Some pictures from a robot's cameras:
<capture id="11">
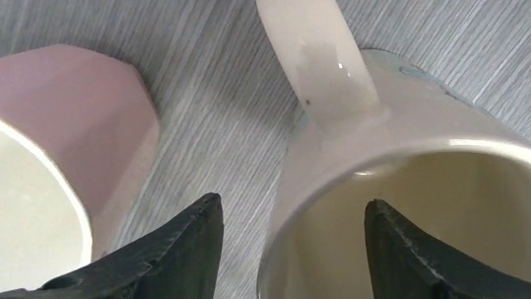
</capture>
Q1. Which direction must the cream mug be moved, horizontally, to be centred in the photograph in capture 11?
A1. Left

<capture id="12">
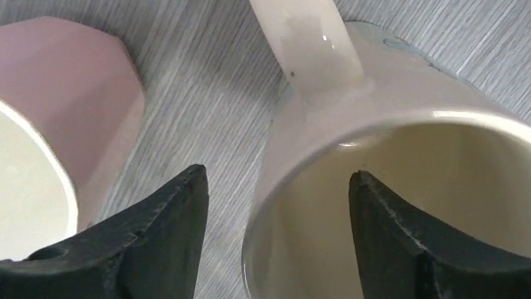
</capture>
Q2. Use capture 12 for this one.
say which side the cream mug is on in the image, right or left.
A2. Right

